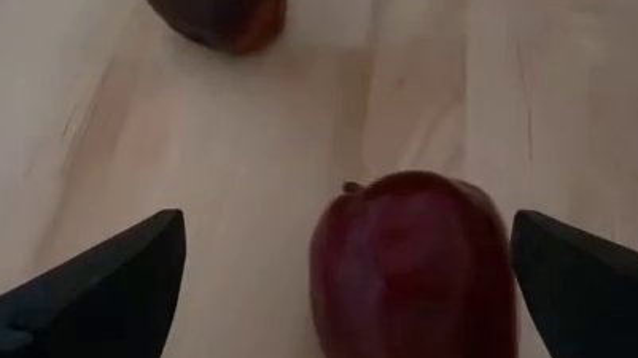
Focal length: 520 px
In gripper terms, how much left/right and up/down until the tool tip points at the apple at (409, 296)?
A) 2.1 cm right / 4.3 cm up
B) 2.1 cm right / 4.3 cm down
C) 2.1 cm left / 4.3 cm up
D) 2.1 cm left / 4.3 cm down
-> B
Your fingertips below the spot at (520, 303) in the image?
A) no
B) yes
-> A
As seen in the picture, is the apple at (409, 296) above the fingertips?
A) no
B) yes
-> A
